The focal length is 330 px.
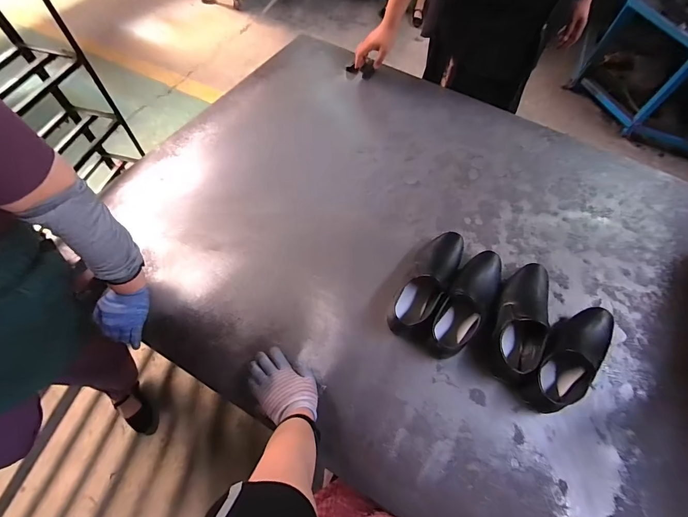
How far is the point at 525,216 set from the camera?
0.90 metres

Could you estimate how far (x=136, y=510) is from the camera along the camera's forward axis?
1.14 metres

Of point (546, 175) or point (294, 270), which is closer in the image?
point (294, 270)

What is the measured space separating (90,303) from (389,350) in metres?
0.67

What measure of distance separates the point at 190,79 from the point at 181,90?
118mm

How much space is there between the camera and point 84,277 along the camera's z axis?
71.3 cm

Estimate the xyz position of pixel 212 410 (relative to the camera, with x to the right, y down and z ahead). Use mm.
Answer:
(-526, 604, 1308)

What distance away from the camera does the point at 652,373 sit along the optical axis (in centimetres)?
73.2

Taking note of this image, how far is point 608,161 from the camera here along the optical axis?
1.01 metres

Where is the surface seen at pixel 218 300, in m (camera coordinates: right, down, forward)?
(-0.286, 0.094, 0.746)

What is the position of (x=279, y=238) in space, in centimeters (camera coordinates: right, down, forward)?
(-16.0, -4.9, 81.6)

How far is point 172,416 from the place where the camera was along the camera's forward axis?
4.121ft

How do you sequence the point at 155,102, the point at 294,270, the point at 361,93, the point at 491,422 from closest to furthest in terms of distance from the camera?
the point at 491,422, the point at 294,270, the point at 361,93, the point at 155,102

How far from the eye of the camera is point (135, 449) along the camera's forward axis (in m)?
1.21

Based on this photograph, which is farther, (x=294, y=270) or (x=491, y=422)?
(x=294, y=270)

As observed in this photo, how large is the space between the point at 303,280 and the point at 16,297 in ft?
1.74

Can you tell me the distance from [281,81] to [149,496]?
152.8 cm

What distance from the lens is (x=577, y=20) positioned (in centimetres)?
112.8

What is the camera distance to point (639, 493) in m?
0.62

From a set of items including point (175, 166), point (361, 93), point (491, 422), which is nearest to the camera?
point (491, 422)

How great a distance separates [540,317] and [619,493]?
34.1 cm

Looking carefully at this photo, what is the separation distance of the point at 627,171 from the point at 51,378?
1.66 metres
